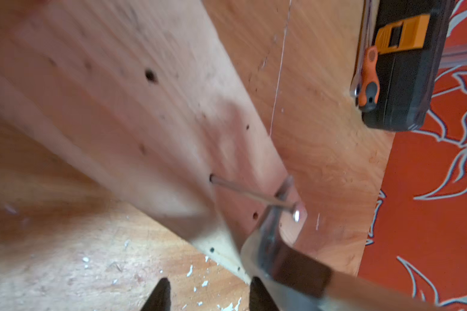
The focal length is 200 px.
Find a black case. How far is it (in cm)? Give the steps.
Location: (407, 70)
Opposite edges: (378, 57), (438, 68)
Size in pixels = √((438 − 378)² + (68 − 57)²) = 61 px
Real size ≈ 9.6 cm
Depth = focal length × real size ÷ size in pixels = 200 × 9.6 ÷ 61 = 31.5 cm
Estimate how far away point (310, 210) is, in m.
0.293
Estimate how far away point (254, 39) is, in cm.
16.0
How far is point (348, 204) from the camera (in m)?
0.409
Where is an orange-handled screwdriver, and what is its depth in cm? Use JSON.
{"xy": [371, 84], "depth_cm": 30.0}
